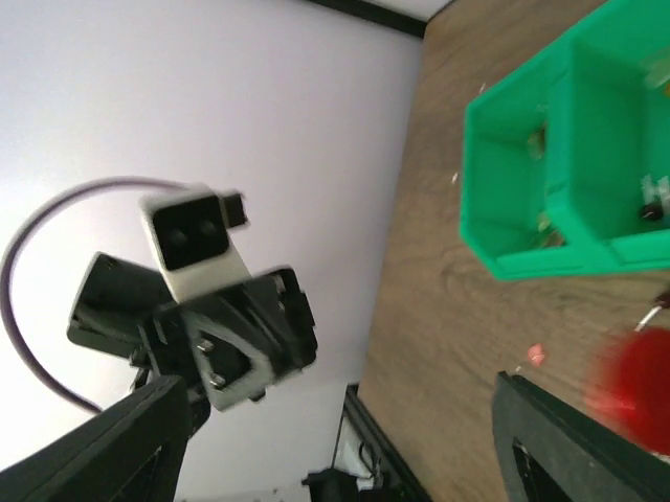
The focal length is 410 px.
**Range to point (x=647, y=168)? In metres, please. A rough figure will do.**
0.31

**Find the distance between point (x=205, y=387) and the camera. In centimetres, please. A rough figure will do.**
24

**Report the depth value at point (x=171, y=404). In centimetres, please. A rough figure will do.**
9

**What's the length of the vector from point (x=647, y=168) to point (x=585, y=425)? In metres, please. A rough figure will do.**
0.33

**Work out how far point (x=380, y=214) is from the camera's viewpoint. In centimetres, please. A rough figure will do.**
82

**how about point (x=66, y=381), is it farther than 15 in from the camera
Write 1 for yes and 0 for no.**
1

